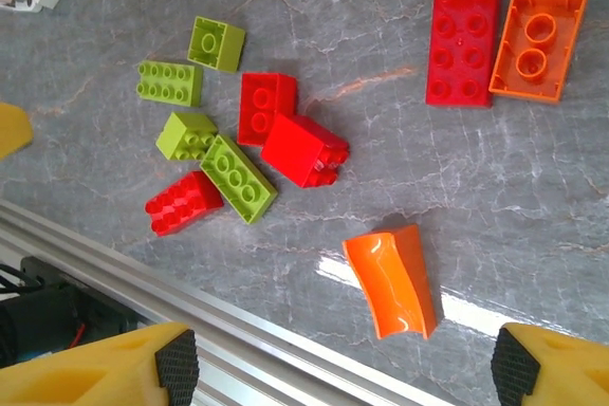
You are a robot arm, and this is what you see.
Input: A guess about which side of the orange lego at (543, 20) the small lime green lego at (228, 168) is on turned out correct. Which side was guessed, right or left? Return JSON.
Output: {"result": "left"}
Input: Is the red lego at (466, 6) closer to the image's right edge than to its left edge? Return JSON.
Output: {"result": "yes"}
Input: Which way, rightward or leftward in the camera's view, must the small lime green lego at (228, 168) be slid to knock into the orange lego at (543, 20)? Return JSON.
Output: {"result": "rightward"}
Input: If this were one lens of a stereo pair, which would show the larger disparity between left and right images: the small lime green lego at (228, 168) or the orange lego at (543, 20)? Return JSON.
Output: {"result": "the orange lego"}
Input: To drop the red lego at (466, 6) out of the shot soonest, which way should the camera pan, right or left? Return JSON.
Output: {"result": "left"}
